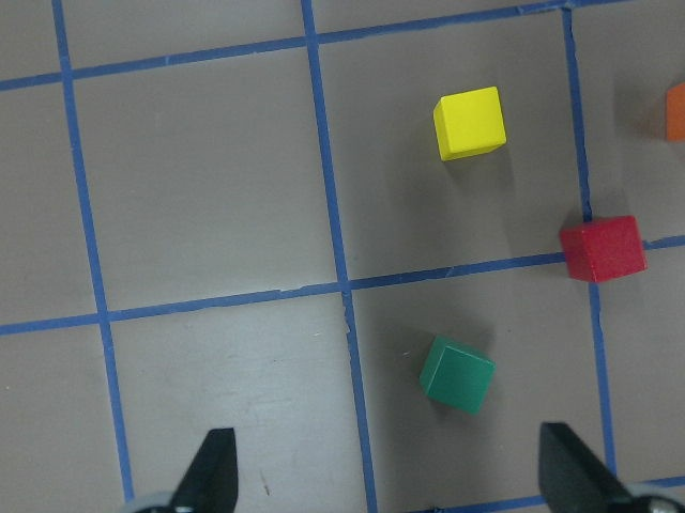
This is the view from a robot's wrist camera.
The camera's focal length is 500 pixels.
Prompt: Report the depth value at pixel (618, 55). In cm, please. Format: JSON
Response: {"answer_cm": 46.9}

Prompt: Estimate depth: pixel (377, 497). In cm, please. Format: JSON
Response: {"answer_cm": 49.3}

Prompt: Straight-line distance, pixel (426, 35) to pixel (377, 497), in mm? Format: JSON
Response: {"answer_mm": 452}

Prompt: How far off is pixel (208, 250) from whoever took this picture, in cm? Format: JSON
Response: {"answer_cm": 48.2}

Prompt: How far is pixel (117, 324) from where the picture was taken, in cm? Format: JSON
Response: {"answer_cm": 48.7}

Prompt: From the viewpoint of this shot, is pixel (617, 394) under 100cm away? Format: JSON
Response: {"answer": true}

